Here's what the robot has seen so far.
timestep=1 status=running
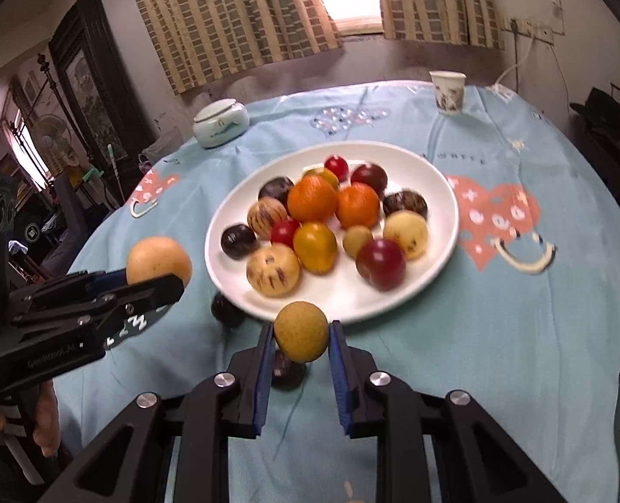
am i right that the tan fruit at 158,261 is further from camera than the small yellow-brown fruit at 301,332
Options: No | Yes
Yes
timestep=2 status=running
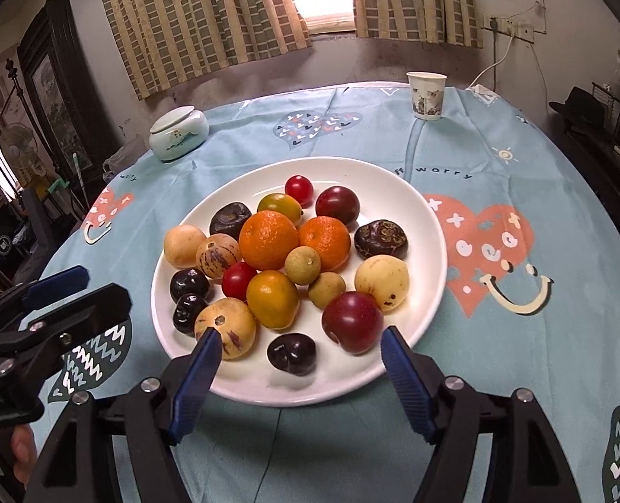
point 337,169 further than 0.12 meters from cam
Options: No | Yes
Yes
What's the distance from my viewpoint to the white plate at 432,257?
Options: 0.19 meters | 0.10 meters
0.19 meters
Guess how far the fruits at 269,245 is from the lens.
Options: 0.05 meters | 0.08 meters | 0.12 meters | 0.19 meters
0.19 meters
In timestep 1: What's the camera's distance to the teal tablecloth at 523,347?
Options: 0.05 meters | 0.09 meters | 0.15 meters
0.15 meters
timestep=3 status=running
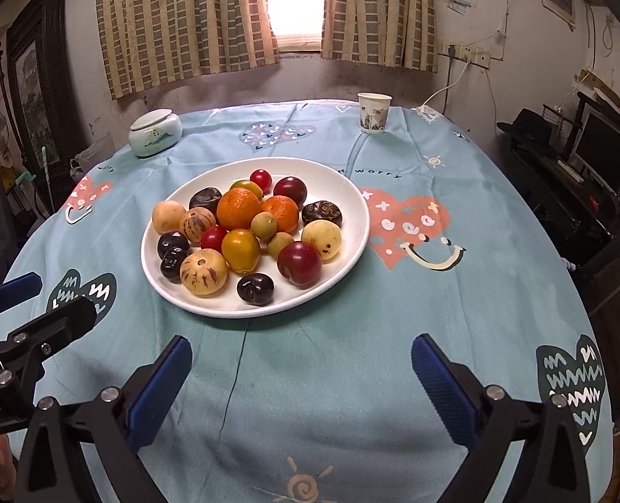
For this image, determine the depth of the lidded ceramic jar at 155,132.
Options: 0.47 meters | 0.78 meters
0.47 meters
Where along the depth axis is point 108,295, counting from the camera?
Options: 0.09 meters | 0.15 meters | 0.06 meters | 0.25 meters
0.25 meters
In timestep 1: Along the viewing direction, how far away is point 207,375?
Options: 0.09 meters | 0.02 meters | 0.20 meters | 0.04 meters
0.20 meters
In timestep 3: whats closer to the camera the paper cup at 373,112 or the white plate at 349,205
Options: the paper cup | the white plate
the white plate
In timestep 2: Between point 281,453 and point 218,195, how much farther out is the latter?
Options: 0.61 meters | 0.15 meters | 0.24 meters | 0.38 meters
0.15 meters
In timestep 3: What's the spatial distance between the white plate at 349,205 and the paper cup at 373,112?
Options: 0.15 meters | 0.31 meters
0.31 meters
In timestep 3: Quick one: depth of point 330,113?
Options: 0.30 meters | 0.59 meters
0.59 meters
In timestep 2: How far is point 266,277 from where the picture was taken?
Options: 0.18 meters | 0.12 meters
0.18 meters
